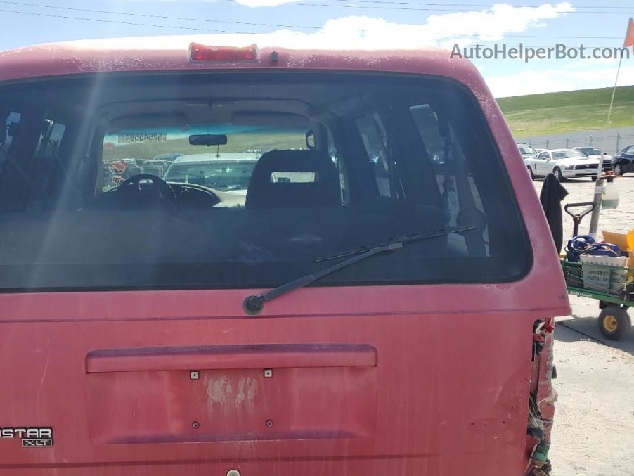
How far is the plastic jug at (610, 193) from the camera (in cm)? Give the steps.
Edges: (611, 180), (610, 209)
Real size ≈ 27.8 cm
Apparent size = √((611 - 610)² + (209 - 180)²) = 29 px
Focal length ≈ 690 px
Depth = focal length · real size / apparent size = 690 · 27.8 / 29 = 661.4 cm
